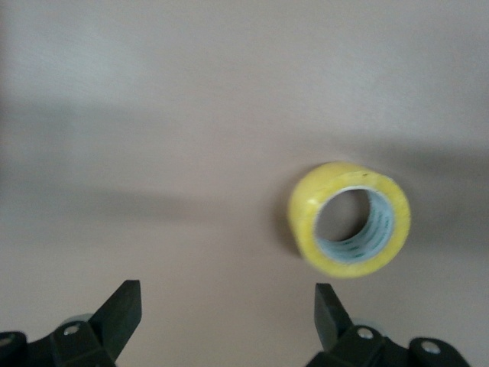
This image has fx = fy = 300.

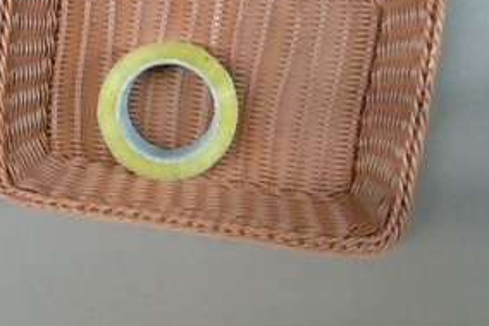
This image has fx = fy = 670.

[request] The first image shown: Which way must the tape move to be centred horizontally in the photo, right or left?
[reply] Left.
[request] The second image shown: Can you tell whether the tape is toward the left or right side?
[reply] Left.
